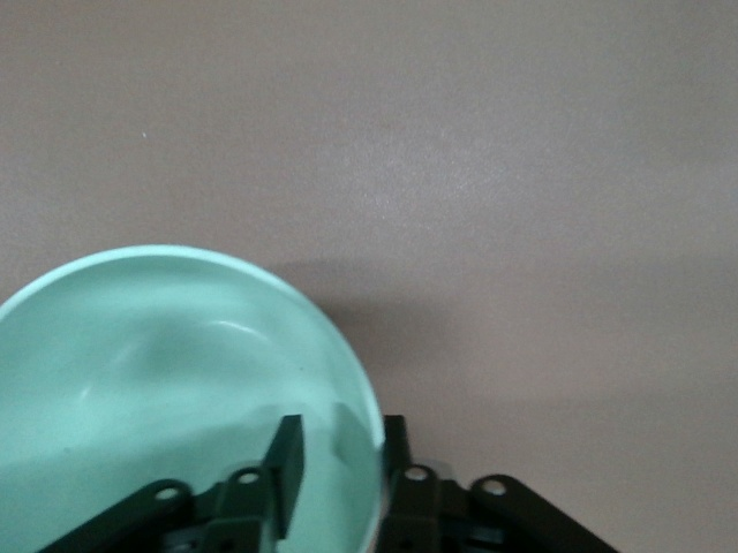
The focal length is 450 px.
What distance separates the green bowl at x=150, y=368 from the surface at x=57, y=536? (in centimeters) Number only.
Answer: 5.4
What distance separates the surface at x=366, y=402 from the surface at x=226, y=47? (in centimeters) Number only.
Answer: 13.9
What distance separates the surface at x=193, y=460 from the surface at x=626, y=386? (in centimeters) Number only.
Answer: 17.0
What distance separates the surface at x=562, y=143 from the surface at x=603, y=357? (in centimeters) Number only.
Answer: 8.8
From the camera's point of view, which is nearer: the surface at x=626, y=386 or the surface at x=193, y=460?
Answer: surface at x=193, y=460
